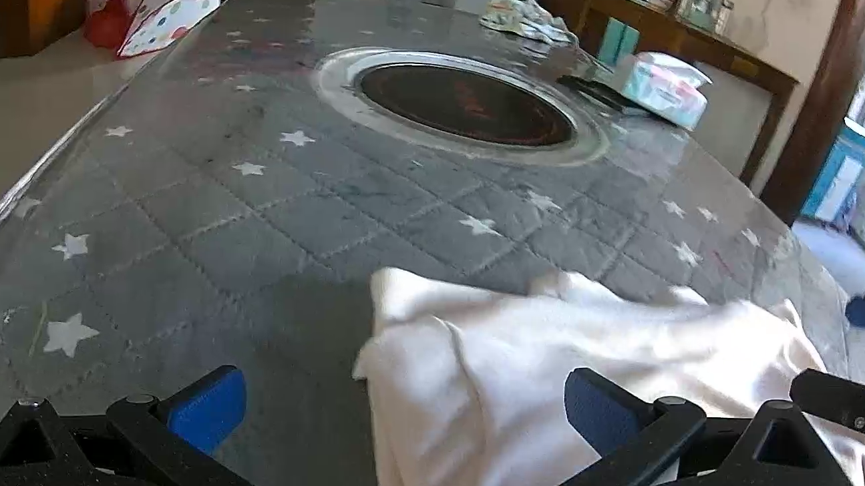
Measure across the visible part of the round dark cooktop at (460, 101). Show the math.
True size ~ 22.7 cm
Opposite edges: (362, 75), (572, 132)
Size in the image = sqrt((572 - 362)**2 + (132 - 75)**2) = 218 px
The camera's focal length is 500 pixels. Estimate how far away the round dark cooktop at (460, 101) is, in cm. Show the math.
Depth = focal length * true size / size in the image = 500 * 22.7 / 218 = 52.1 cm
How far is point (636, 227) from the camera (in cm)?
34.3
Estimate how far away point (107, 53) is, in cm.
239.9
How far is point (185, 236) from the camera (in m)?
0.242
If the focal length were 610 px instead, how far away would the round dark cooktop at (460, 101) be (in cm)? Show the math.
Depth = focal length * true size / size in the image = 610 * 22.7 / 218 = 63.5 cm
